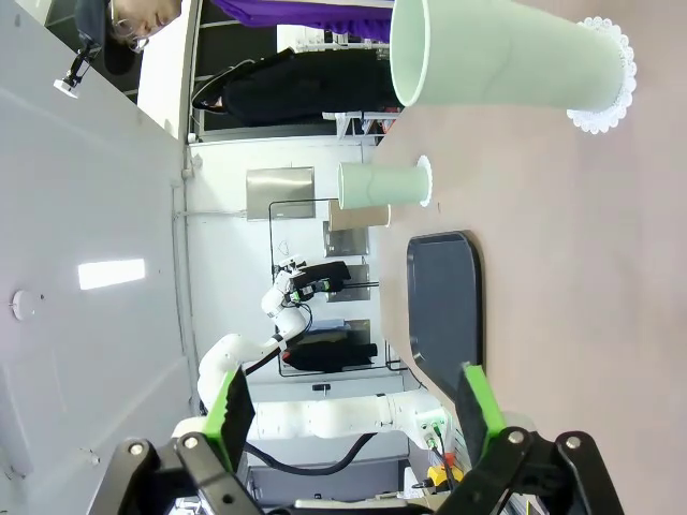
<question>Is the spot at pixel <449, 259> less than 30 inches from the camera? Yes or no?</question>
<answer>yes</answer>
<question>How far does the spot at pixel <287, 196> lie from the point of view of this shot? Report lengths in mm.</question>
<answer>4335 millimetres</answer>
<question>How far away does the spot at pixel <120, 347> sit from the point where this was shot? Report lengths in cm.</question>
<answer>273.8 centimetres</answer>
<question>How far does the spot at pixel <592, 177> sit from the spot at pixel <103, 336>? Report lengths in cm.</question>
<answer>306.4 centimetres</answer>
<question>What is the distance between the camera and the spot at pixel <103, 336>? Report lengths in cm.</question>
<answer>248.4 centimetres</answer>
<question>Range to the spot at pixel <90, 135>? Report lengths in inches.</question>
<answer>87.0 inches</answer>
